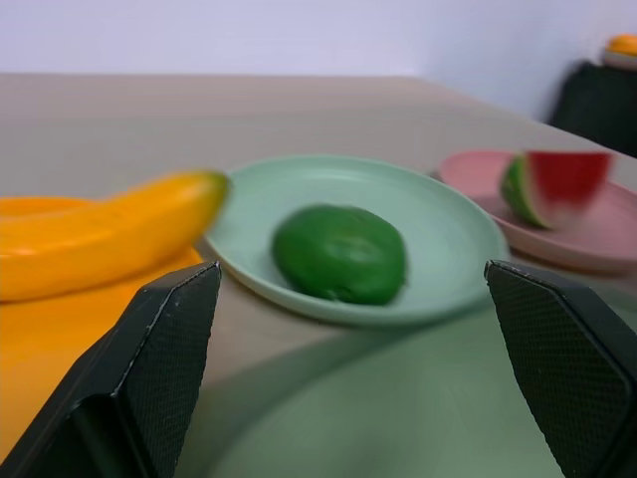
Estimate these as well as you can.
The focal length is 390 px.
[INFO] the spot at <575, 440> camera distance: 0.068 m
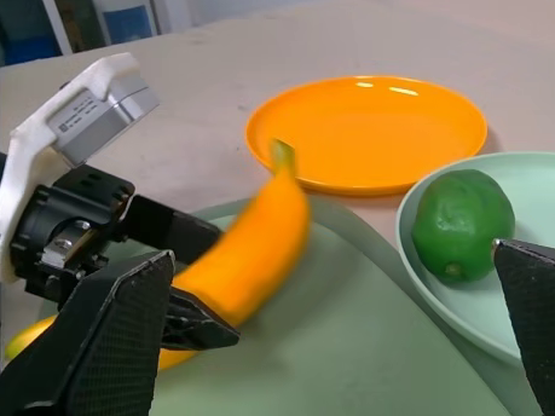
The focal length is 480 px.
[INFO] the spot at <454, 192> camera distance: 0.253 m
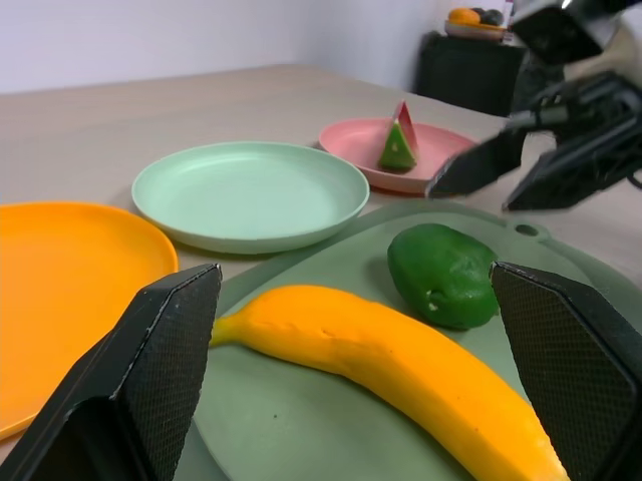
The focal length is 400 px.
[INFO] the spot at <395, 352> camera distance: 0.174 m
